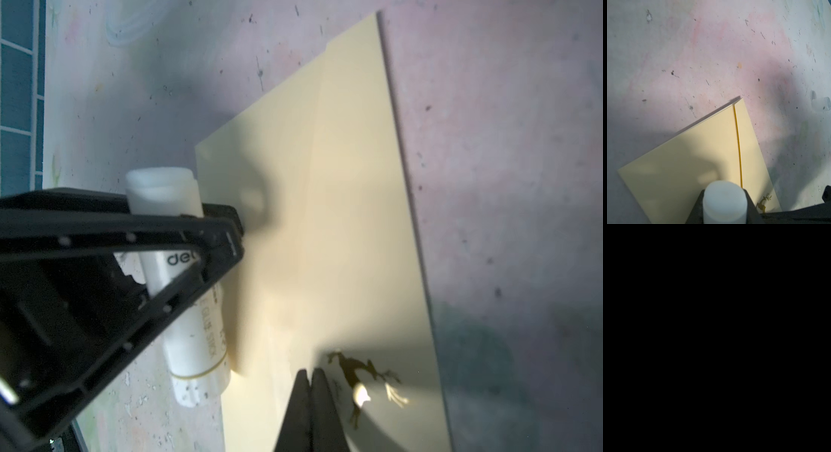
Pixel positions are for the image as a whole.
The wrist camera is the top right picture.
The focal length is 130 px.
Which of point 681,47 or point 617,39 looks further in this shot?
point 681,47

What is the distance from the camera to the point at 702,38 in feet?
0.38

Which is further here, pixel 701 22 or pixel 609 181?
pixel 701 22

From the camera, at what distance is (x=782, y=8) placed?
215mm

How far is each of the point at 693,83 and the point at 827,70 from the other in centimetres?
40.7

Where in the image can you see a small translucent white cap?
(821, 103)

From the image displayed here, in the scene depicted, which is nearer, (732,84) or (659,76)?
(659,76)

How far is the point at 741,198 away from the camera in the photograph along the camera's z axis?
0.06 meters

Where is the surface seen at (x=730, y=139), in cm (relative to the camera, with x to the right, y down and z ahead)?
(1.1, 2.5, 11.6)

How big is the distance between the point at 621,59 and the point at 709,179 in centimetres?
9.7

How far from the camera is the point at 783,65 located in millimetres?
196

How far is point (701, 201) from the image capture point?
77 millimetres

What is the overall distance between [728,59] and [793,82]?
14.0 centimetres

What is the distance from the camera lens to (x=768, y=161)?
0.15 meters

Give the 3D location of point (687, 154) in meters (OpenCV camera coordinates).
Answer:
(-0.023, 0.030, 0.092)

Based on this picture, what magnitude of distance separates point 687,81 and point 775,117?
0.12 meters

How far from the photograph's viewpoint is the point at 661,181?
80 mm

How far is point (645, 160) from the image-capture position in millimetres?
77
